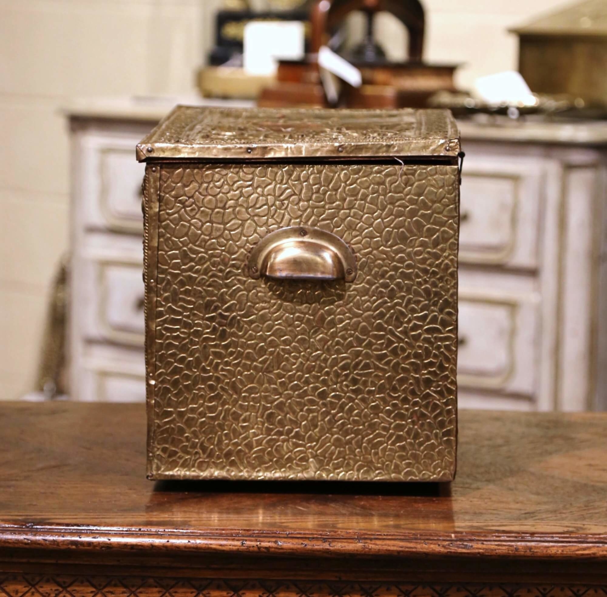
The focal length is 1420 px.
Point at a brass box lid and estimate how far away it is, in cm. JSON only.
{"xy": [299, 134], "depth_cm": 129.8}
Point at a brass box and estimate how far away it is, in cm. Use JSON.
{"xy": [300, 294], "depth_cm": 130.2}
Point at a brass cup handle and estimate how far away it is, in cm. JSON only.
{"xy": [302, 256], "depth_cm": 128.1}
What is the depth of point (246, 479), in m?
1.320
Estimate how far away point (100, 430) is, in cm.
151.2
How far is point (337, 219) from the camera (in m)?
1.284
